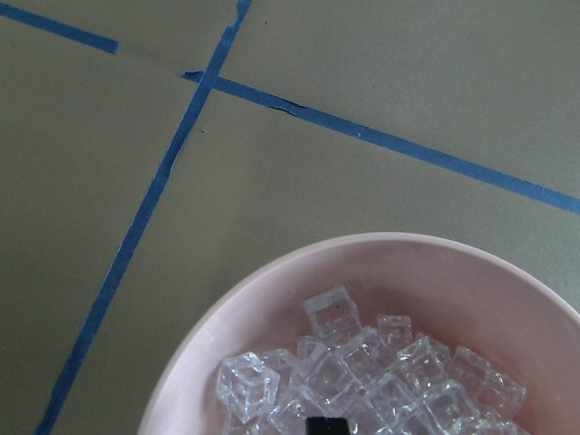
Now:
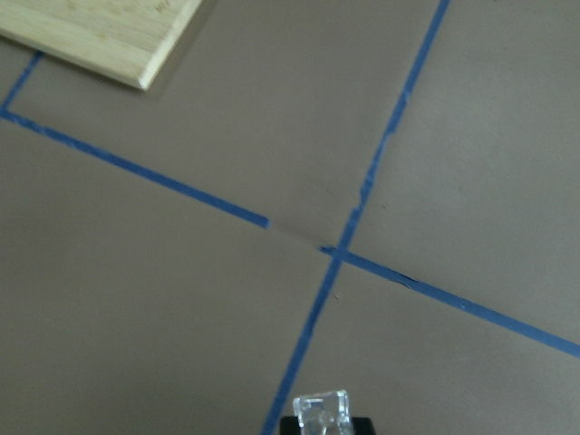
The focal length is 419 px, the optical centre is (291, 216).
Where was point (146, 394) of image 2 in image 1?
out of view
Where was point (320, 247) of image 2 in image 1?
[184, 73]
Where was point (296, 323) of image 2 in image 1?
[150, 163]
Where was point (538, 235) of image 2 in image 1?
[453, 49]
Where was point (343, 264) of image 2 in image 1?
[213, 91]
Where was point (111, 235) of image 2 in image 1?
out of view
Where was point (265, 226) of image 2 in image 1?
[112, 50]
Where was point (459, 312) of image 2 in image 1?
[354, 141]
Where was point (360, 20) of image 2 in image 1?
out of view
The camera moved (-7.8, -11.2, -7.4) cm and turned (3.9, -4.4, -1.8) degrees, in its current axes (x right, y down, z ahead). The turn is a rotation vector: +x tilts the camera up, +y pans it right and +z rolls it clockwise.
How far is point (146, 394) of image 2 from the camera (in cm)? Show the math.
In image 1: out of view, so can't triangulate
Estimated depth ≈ 35.8 cm
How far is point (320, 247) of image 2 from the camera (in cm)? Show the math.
In image 1: (184, 73)
Lens distortion: small
With the camera's turn undone = (184, 73) rotated by (-3.9, 4.4, 1.8) degrees = (223, 103)
Disparity in y = 103 - 247 = -144 px
Pixels from centre = 103 - 216 = -113 px
Depth = (focal length * move down - pixels from centre * move ahead) / disparity = (419 * (-11.2) - (-113) * (-7.4)) / (-144) = (-4692.8 - 836.2) / (-144) = -5529 / (-144) = 38.4 cm
